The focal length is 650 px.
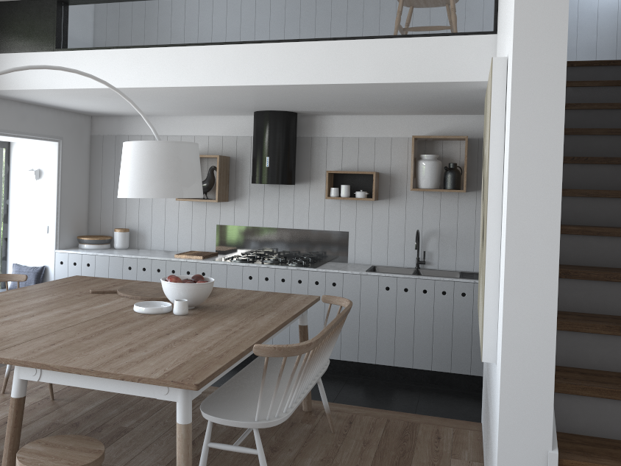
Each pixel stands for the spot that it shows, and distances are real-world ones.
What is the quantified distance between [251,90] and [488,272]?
2559mm

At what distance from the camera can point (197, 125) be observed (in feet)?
21.4

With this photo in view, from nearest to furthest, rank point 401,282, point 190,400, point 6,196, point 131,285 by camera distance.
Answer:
point 190,400 → point 131,285 → point 401,282 → point 6,196

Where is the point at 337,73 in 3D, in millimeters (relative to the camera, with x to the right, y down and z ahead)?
(174, -1048, 4236)

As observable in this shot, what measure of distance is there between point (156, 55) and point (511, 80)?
293 centimetres

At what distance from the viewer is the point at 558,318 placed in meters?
2.94

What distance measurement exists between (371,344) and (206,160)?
8.06ft

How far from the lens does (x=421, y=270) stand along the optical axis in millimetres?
5980

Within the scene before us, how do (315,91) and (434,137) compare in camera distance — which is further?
(434,137)

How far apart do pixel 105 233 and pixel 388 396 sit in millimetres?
3471

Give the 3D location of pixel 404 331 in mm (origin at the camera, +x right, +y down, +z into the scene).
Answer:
(780, 819, 5590)

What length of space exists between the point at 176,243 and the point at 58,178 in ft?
4.45

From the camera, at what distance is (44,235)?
6.37 meters

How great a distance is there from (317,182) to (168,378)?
4.00 meters

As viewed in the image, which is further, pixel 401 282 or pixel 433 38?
pixel 401 282

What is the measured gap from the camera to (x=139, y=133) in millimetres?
6679

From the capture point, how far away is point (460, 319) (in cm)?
548

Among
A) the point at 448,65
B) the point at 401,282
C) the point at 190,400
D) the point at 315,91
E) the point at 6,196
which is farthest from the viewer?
the point at 6,196

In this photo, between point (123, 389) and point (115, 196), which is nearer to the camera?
point (123, 389)

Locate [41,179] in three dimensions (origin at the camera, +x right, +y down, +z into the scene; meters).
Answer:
(-2.71, -0.53, 6.34)

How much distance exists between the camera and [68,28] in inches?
188

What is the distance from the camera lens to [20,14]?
477cm

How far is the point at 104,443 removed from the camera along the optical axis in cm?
365
